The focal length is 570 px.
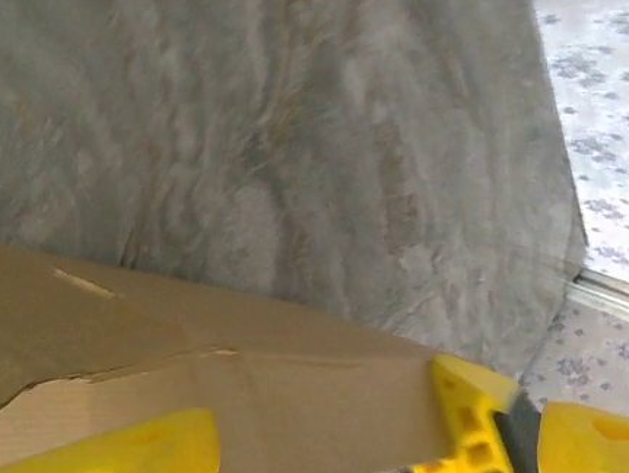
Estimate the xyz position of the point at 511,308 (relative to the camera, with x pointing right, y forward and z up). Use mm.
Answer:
(229, 650, -84)

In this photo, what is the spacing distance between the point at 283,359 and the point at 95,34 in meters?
0.17

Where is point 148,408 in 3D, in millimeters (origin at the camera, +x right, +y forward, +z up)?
(-36, 129, -37)

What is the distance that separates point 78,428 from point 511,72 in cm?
47.1

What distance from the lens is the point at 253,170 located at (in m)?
0.33

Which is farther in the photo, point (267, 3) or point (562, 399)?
point (562, 399)

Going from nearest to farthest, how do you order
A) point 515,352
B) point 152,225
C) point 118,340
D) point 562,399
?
1. point 118,340
2. point 152,225
3. point 515,352
4. point 562,399

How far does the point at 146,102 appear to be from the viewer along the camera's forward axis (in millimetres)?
276

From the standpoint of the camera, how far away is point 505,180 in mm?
544

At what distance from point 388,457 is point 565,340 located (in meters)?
0.74

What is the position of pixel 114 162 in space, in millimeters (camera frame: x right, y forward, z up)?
(-93, 275, 35)

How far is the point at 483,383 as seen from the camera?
0.23 m

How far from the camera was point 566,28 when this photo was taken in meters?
0.48

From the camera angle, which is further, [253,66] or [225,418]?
[253,66]

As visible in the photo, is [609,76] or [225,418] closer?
[225,418]

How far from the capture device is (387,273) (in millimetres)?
455

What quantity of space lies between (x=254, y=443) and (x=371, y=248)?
0.30m

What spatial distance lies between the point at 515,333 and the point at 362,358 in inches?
20.93

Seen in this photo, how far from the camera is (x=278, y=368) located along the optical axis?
0.538 ft

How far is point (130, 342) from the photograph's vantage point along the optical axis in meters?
0.15

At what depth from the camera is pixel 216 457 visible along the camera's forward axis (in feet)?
0.32

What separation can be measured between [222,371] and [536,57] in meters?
0.47

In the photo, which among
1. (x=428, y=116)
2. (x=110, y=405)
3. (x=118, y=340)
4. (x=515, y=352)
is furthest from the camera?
(x=515, y=352)
